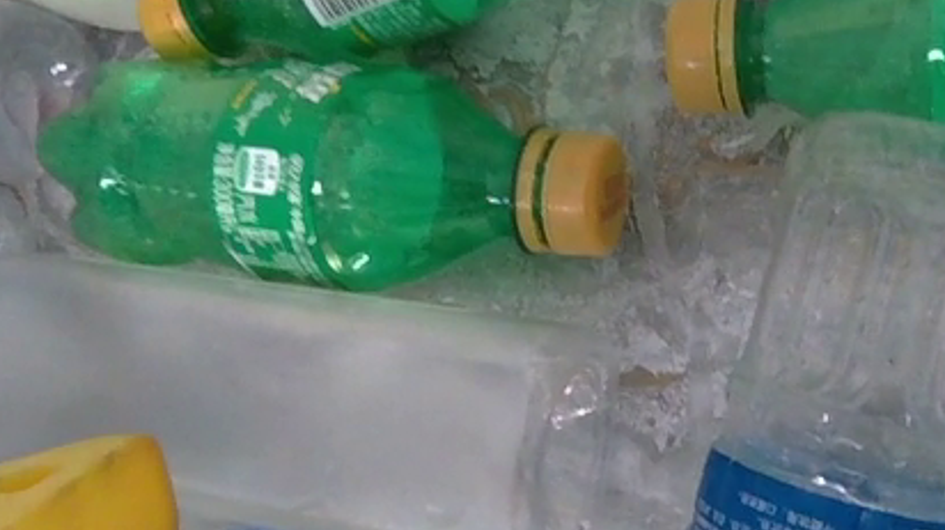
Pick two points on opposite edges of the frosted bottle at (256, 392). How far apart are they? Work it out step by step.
Actual size ≈ 5.6 cm
Endpoints: (234, 527), (275, 285)
Size in the image = √((275 - 234)² + (527 - 285)²) = 245 px
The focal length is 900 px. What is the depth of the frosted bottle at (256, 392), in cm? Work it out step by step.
Depth = focal length × actual size / size in the image = 900 × 5.6 / 245 = 20.6 cm
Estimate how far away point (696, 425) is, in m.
0.227
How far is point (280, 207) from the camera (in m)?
0.212
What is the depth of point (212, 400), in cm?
20.8
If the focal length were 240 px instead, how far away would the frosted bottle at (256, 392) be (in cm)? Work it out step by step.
Depth = focal length × actual size / size in the image = 240 × 5.6 / 245 = 5.5 cm
